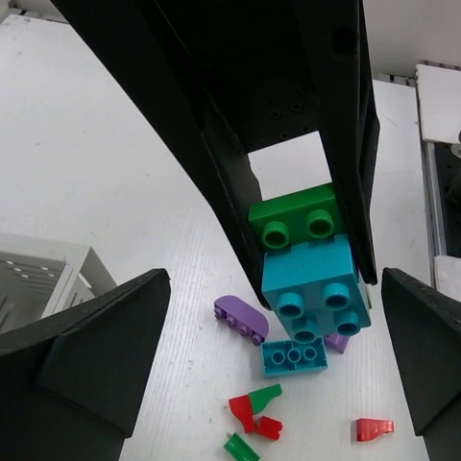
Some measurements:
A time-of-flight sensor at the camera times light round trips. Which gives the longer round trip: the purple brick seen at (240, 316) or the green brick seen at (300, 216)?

the purple brick

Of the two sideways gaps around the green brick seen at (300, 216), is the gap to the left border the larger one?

yes

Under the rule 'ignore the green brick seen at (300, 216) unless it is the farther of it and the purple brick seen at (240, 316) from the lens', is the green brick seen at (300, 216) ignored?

yes

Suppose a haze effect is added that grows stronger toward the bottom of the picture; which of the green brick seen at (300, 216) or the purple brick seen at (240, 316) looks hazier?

the purple brick

